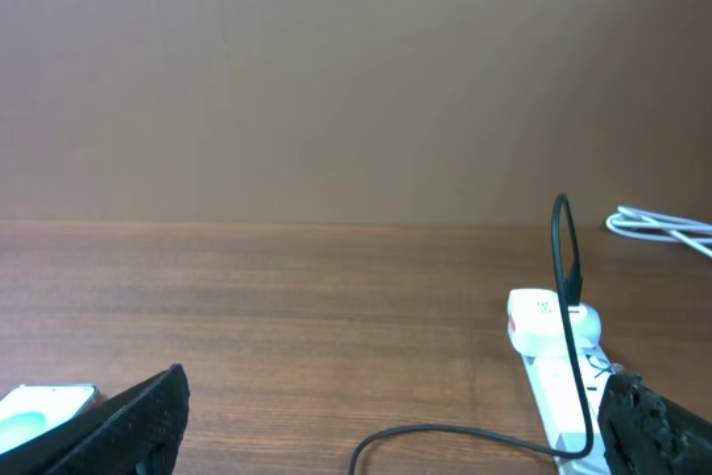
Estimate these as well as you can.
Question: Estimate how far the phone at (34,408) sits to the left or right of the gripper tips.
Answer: Left 26.9 cm.

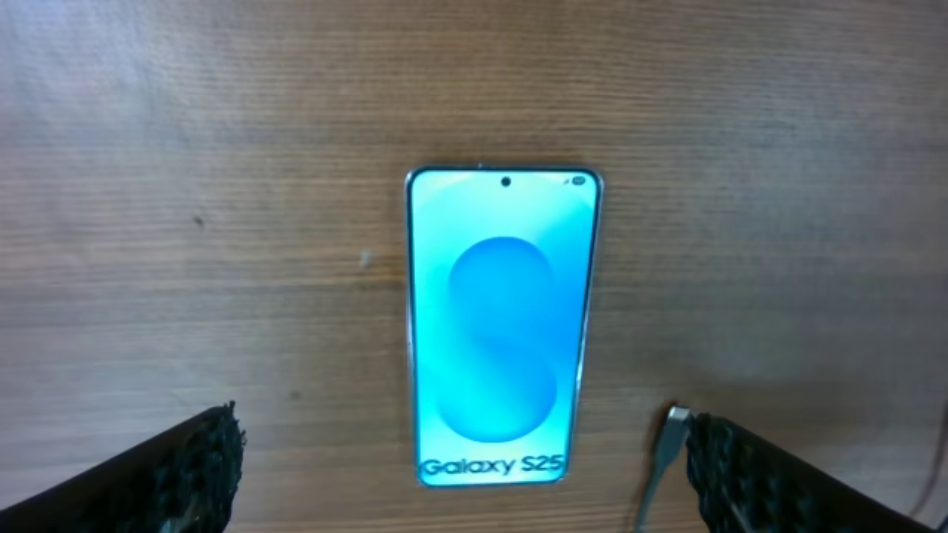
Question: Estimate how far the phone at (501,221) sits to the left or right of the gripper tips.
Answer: Right 1.0 cm.

